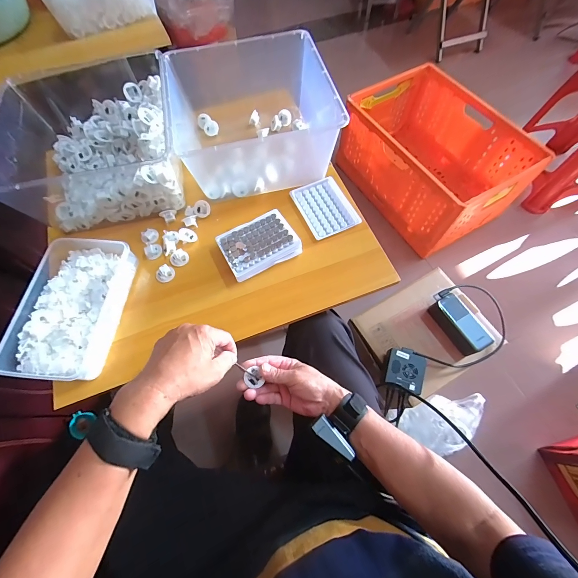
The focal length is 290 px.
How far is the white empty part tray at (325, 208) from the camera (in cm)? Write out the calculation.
Edge pixels: (311, 183), (340, 232)
Actual size ≈ 11.6 cm
Apparent size = √((340 - 311)² + (232 - 183)²) = 57 px
Depth = focal length × actual size / apparent size = 290 × 11.6 / 57 = 59.0 cm
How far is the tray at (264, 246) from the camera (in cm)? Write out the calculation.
Edge pixels: (226, 261), (293, 230)
Actual size ≈ 13.7 cm
Apparent size = √((293 - 226)² + (261 - 230)²) = 74 px
Depth = focal length × actual size / apparent size = 290 × 13.7 / 74 = 53.7 cm
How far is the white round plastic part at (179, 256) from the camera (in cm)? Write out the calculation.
Edge pixels: (169, 258), (189, 258)
Actual size ≈ 3.8 cm
Apparent size = 189 - 169 = 20 px
Depth = focal length × actual size / apparent size = 290 × 3.8 / 20 = 55.1 cm
